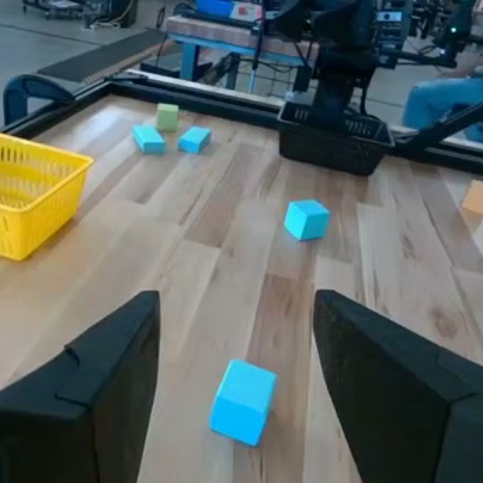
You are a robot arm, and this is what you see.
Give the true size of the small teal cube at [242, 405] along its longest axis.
0.042 m
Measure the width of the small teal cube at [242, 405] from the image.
0.030 m
